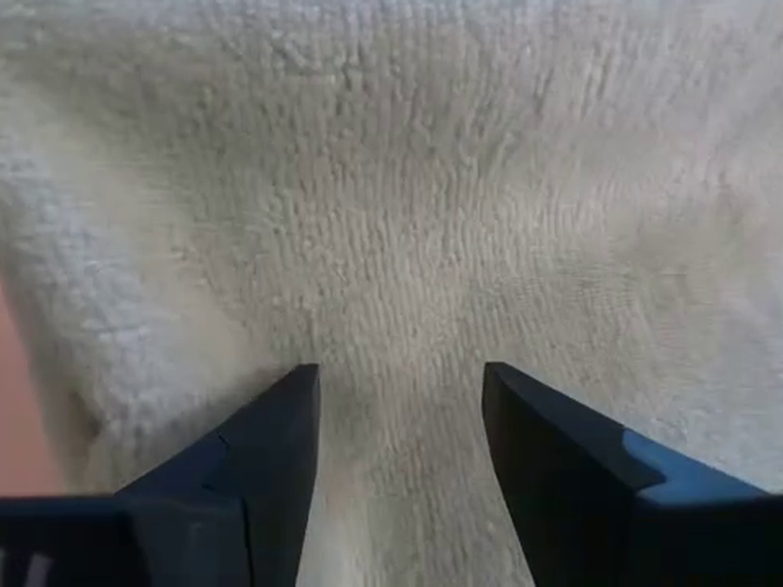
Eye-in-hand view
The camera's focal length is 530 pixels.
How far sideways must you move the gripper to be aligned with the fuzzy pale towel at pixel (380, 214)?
Left by 0.4 cm.

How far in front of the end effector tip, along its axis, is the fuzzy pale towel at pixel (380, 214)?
Approximately 2.8 cm.

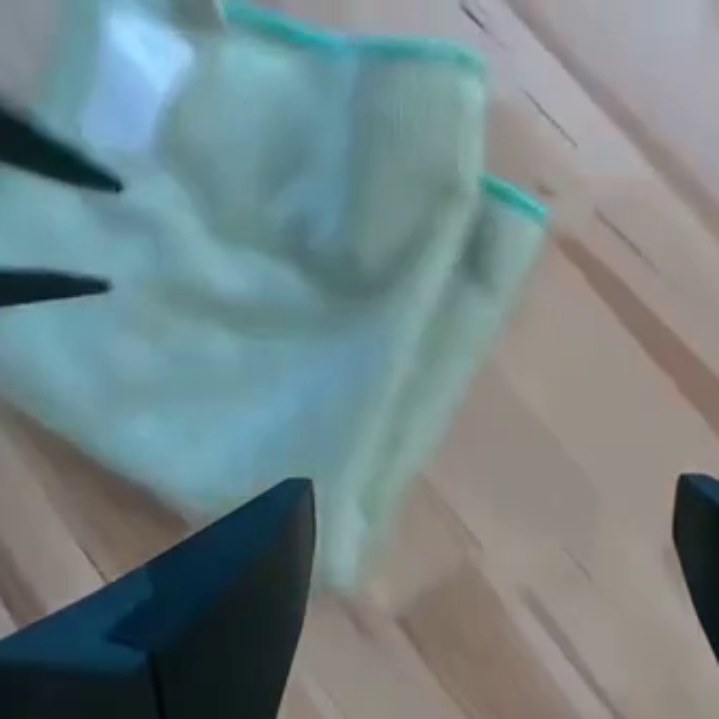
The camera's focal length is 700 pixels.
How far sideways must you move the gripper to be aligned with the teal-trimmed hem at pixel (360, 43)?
Left by 3.8 cm.

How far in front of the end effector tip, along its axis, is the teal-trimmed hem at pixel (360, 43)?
Approximately 19.7 cm.

